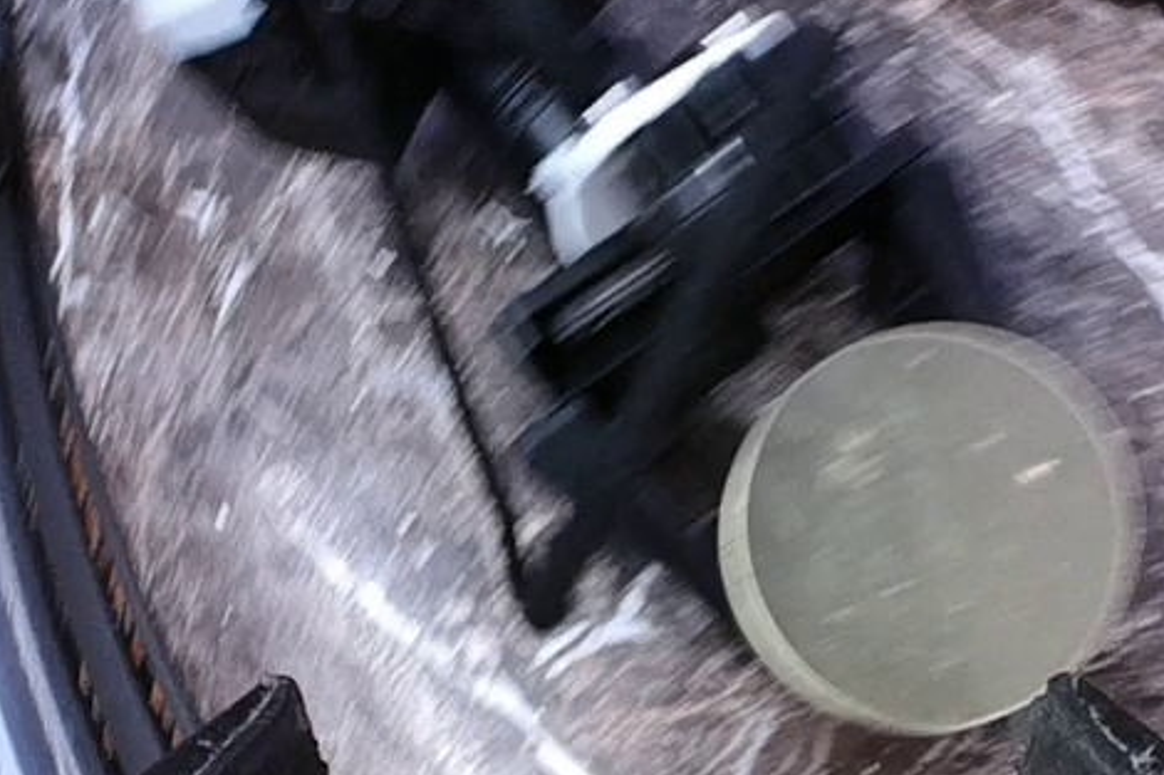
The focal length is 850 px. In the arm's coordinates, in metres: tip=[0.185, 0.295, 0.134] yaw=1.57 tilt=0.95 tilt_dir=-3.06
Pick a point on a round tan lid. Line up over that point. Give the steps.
Round tan lid: pixel (929, 533)
Going straight down, the gripper lands at: (731, 730)
Offset right in the picture ≈ 0.044 m
Offset up in the picture ≈ 0.036 m
Picture right, in the arm's axes = (cos(yaw), sin(yaw)) = (cos(1.57), sin(1.57)) = (0.001, 1.000)
Picture up, in the arm's axes = (-sin(yaw), cos(yaw)) = (-1.000, 0.001)
Move = offset right × picture right + offset up × picture up = 0.044 × (0.001, 1.000) + 0.036 × (-1.000, 0.001) = (-0.036, 0.044) m
Target = tip + move = (0.185, 0.295) + (-0.036, 0.044) = (0.149, 0.339) m
Distance to move = √((-0.036)² + 0.044²) = 0.057 m
Lined up before moving (within 0.02 m)? 0.057 ≥ 0.02, so no
